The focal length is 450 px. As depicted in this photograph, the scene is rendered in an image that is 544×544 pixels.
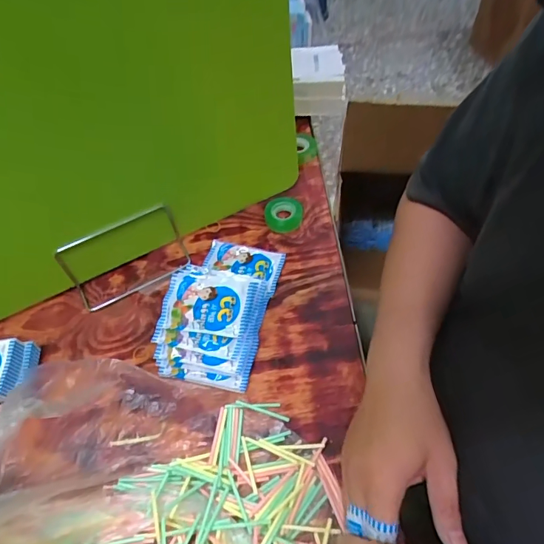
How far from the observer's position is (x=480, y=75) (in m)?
1.792

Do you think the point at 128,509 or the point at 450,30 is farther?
the point at 450,30

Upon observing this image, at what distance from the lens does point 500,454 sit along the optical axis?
0.382m

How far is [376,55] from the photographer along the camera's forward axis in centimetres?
193.5

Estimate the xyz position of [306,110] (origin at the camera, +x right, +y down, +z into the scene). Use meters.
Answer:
(0.056, -0.265, 0.740)

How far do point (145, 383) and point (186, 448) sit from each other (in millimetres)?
81

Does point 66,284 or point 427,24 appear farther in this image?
point 427,24

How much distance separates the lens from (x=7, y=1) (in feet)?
0.730

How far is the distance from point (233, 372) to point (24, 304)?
0.975 ft

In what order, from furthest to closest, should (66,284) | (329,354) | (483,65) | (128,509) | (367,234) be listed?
(483,65)
(367,234)
(66,284)
(329,354)
(128,509)

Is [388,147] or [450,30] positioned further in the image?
[450,30]

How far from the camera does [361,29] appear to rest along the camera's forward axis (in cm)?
200.1

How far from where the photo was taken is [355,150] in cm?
70.3

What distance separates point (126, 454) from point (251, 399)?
0.139 m

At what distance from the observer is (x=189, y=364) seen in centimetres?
50.5

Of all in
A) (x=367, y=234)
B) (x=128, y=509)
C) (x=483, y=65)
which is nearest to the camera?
(x=128, y=509)

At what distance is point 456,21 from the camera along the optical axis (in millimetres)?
2002

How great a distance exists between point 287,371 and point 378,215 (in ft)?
1.922

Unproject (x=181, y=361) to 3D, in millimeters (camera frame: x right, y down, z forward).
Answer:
(-102, 101, 507)

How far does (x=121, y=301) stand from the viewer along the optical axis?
585 mm

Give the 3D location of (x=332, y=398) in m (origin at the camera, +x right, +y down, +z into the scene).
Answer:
(0.067, 0.139, 0.494)

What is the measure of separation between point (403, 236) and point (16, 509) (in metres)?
0.448

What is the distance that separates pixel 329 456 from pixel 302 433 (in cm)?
3.5
